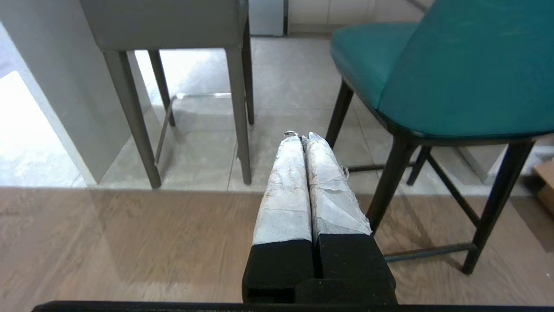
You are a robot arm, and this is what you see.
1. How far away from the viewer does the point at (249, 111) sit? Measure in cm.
136.3 cm
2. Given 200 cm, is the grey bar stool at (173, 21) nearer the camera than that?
Yes
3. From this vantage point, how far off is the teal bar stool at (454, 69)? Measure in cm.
36.7 cm
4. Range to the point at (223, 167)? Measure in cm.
118.0 cm
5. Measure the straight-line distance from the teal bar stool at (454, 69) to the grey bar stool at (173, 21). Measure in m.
0.635 m
